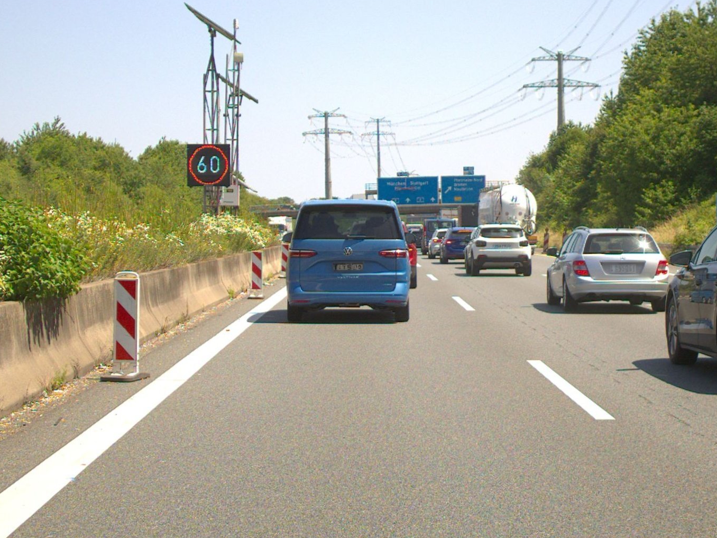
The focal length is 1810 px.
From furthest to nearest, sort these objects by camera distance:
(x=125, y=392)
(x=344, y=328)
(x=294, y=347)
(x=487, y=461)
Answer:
1. (x=344, y=328)
2. (x=294, y=347)
3. (x=125, y=392)
4. (x=487, y=461)

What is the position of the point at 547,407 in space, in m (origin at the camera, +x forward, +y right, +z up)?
(14.90, 1.56, -1.13)

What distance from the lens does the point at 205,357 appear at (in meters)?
20.2

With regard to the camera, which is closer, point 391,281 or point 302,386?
point 302,386

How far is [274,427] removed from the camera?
13.4 m

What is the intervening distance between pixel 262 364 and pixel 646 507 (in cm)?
984

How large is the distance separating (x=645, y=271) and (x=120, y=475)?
781 inches

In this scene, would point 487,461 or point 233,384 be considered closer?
point 487,461

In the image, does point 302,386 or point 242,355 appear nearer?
point 302,386

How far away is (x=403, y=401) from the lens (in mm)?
15412

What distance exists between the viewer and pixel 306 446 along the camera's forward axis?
1237cm

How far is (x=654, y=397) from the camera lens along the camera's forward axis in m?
15.8

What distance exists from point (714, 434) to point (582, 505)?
3.63 metres

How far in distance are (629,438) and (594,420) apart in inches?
43.7

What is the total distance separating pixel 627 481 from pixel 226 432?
346cm

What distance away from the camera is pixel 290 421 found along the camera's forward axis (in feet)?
45.4

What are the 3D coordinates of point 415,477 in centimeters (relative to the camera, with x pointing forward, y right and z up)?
(1071, 34, -122)

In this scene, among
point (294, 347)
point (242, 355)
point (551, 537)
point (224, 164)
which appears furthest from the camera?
point (224, 164)

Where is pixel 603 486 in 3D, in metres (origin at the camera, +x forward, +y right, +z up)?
(10.55, 1.42, -1.26)

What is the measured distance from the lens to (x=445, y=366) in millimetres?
19001

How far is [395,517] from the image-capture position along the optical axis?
9318mm

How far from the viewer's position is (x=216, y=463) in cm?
1144

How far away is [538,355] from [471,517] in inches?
446
